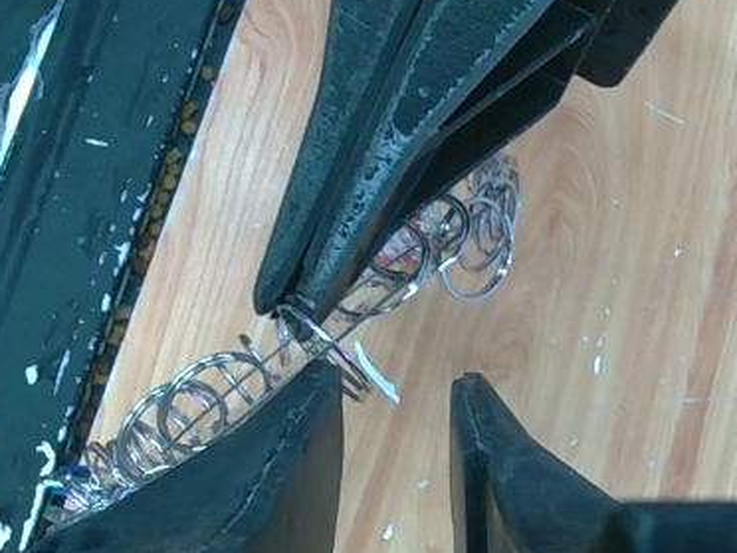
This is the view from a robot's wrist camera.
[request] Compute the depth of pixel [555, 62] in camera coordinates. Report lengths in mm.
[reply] About 169 mm.
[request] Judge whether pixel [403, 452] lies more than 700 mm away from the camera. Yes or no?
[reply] No
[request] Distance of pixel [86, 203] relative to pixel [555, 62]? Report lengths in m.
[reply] The distance is about 0.269 m.
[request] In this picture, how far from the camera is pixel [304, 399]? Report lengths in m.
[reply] 0.130 m or so.
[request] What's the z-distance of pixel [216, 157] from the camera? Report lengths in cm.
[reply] Around 39.4 cm.
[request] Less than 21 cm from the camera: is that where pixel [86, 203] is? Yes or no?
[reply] No
